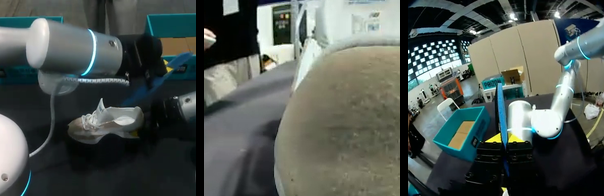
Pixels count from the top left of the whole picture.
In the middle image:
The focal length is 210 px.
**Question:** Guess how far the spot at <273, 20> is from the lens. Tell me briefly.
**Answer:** Estimated at 4.865 meters.

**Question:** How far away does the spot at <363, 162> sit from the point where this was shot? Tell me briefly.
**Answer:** Looks like 0.050 meters.

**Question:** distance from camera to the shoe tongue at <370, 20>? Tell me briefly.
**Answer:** Approximately 0.151 meters.

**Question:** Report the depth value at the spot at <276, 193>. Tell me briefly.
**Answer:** 0.178 meters, roughly.

